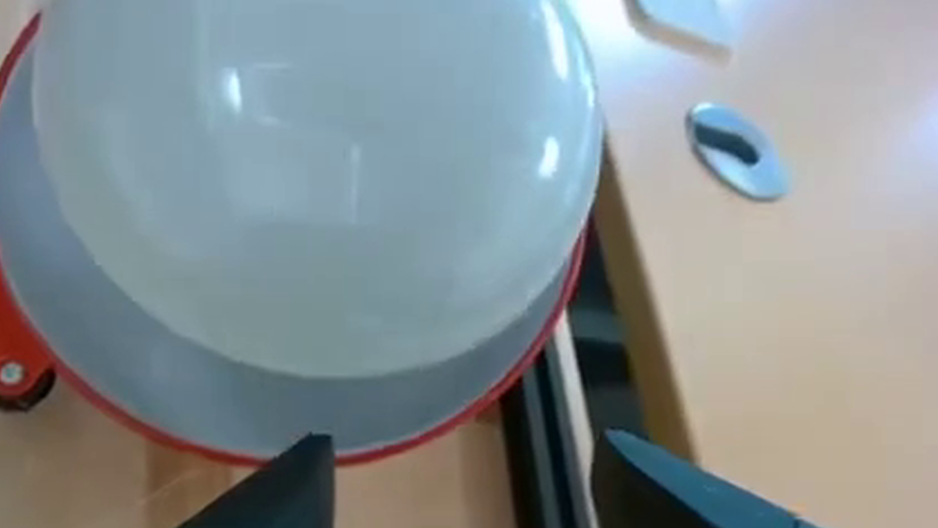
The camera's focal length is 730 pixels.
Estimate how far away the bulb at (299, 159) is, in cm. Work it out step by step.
Physical size ~ 9.0 cm
Opposite edges: (43, 159), (598, 159)
Size in the image = 598 - 43 = 555 px
Distance = focal length * physical size / size in the image = 730 * 9.0 / 555 = 11.8 cm
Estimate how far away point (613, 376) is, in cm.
33.6
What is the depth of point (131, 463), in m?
0.233
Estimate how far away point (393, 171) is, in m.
0.115
